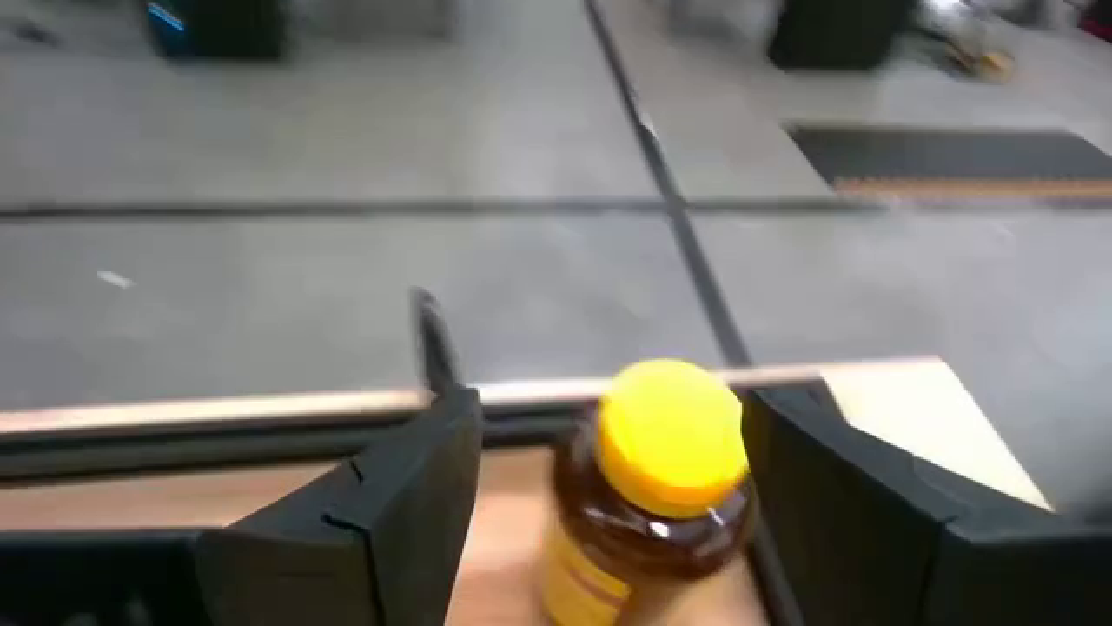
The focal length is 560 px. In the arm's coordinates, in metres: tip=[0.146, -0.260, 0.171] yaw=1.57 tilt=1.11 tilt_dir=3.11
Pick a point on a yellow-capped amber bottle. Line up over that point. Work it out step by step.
Yellow-capped amber bottle: pixel (650, 466)
Where the gripper would land: (586, 557)
Gap right in the picture ≈ 0.014 m
Gap up in the picture ≈ 0.011 m
Picture right, in the arm's axes = (cos(yaw), sin(yaw)) = (cos(1.57), sin(1.57)) = (0.001, 1.000)
Picture up, in the arm's axes = (-sin(yaw), cos(yaw)) = (-1.000, 0.001)
Move = gap right × picture right + gap up × picture up = 0.014 × (0.001, 1.000) + 0.011 × (-1.000, 0.001) = (-0.011, 0.014) m
New position = tip + move = (0.146, -0.260) + (-0.011, 0.014) = (0.135, -0.246) m
Distance to move = √((-0.011)² + 0.014²) = 0.018 m
Already lined up (within 0.02 m)? 0.018 < 0.02, so yes
